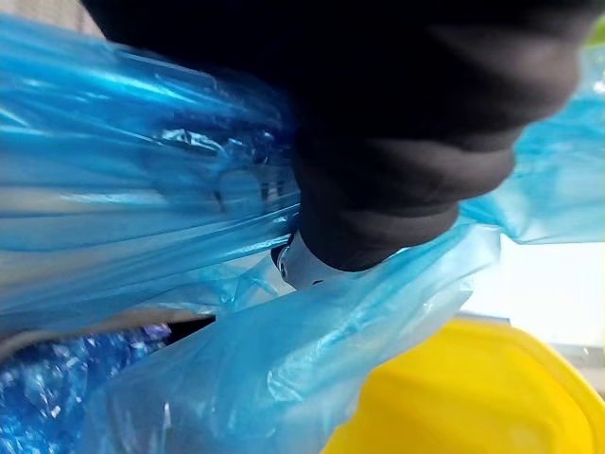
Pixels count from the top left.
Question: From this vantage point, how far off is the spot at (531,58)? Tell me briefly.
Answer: Somewhere near 109mm.

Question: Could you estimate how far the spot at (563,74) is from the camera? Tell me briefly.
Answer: Looks like 116mm.

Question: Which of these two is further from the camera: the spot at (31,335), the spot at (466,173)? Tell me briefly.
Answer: The more distant is the spot at (31,335).

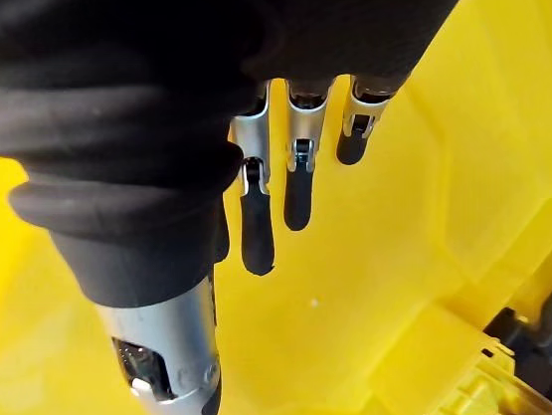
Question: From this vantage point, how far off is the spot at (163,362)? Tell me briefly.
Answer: Somewhere near 64mm.

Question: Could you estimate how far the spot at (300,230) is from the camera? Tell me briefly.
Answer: Looks like 157mm.

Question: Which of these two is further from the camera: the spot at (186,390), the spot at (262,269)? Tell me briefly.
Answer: The more distant is the spot at (262,269).

